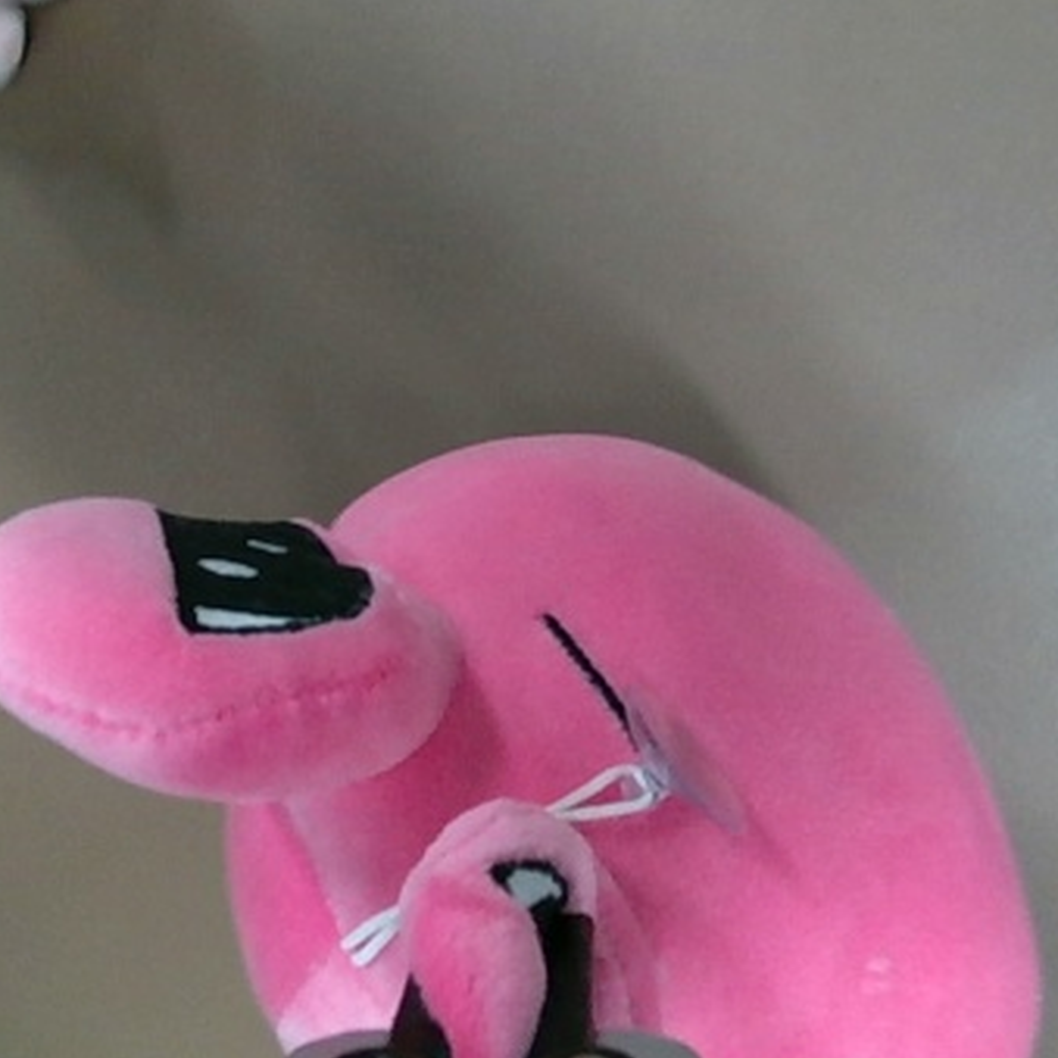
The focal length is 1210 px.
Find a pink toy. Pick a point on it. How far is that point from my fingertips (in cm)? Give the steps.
Where the fingertips would meet: pixel (508, 978), depth ≈ 16.4 cm
Pink toy: pixel (563, 650), depth ≈ 19.5 cm
Forward = object depth - fingertip depth = 19.5 - 16.4 = 3.1 cm
Right of the fingertips ≈ 0.7 cm
Down from the fingertips ≈ -4.2 cm
Straight-line distance = √(forward² + right² + down²) = √(3.1² + 0.7² + (-4.2)²) = 5.3 cm
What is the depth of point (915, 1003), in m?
0.180
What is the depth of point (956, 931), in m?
0.185
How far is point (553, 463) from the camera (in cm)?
22.4
